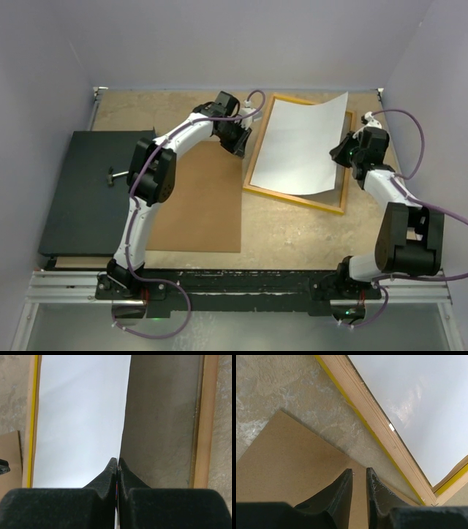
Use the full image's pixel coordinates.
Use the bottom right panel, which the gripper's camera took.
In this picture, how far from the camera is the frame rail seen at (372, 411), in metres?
It's about 0.149 metres away.
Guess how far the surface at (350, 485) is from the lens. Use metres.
The depth is 0.116 metres.
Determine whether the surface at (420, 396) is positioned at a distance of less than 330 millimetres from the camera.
Yes
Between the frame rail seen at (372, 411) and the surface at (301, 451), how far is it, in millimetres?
Looks like 72 millimetres.
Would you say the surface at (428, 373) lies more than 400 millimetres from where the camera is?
No
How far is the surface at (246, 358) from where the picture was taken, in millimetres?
137 millimetres.
